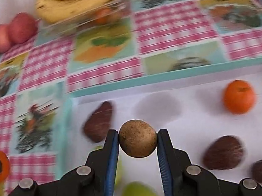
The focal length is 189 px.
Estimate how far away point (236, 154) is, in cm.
14.8
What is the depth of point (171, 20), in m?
0.297
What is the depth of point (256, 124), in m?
0.180
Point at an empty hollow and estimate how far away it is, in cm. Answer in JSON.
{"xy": [159, 108], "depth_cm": 22.5}
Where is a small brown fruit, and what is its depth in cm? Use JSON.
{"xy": [138, 137], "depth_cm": 10.5}
